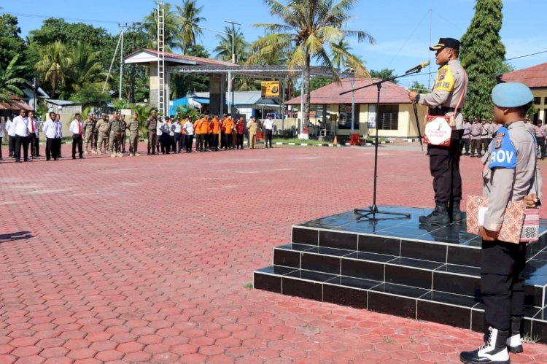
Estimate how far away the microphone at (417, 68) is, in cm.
624.2
